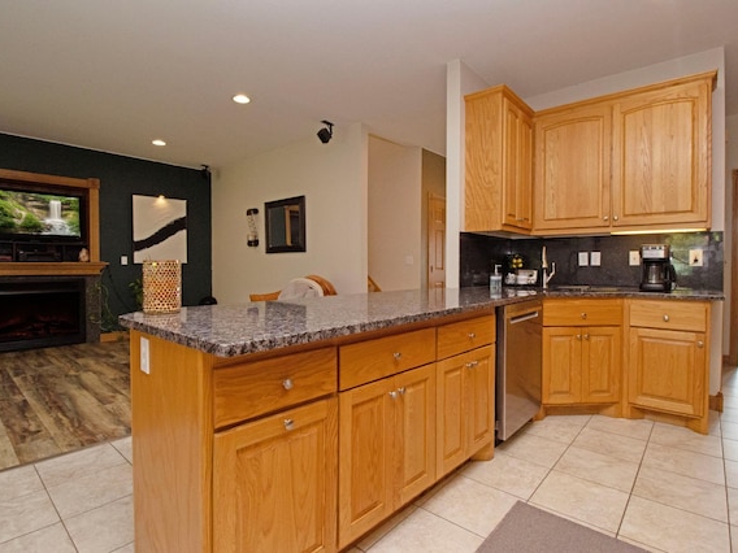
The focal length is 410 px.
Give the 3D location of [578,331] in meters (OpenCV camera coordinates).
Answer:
(1.45, 0.38, 2.76)

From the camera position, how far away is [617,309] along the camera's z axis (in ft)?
8.99

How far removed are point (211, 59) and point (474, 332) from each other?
9.31ft

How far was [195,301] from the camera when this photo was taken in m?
6.71

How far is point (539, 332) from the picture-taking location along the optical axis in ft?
8.90

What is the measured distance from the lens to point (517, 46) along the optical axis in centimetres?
282

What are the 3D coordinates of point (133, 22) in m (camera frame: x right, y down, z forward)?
(-1.52, -1.64, 2.68)

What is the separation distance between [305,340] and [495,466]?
1.58 m

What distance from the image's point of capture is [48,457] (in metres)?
2.34

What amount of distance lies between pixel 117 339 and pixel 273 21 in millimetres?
5048

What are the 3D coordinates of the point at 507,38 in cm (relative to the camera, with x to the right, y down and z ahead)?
(94, -162, 272)

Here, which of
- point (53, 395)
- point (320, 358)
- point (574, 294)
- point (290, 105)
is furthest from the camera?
point (290, 105)

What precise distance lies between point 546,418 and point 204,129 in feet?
15.2

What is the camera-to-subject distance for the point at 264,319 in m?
1.36

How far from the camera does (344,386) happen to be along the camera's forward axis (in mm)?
1363

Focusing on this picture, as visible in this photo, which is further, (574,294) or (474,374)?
(574,294)

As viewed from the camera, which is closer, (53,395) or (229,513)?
(229,513)

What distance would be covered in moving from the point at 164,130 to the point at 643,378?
534 cm

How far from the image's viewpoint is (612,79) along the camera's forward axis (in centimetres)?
324

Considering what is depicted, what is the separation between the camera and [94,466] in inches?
88.7

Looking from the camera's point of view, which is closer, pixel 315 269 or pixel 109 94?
pixel 109 94

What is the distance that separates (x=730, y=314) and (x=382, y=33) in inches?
173

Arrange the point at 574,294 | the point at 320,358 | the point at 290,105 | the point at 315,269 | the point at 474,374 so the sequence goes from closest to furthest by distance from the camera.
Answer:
1. the point at 320,358
2. the point at 474,374
3. the point at 574,294
4. the point at 290,105
5. the point at 315,269
